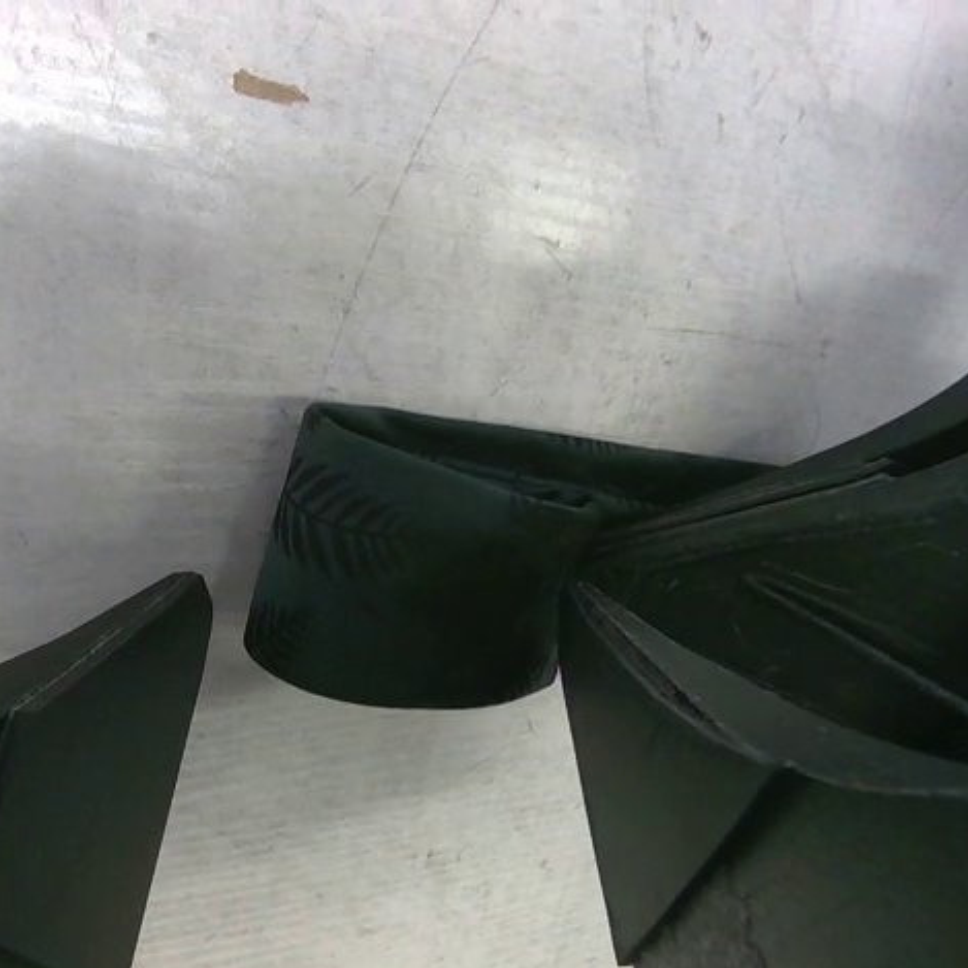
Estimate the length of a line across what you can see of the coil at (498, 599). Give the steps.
True span ≈ 5.7 cm
Edge pixels: (483, 706), (523, 430)
Apparent span = √((523 - 483)² + (706 - 430)²) = 279 px
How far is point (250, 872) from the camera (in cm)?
17.9
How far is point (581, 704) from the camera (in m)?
0.131
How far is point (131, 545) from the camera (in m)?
0.146
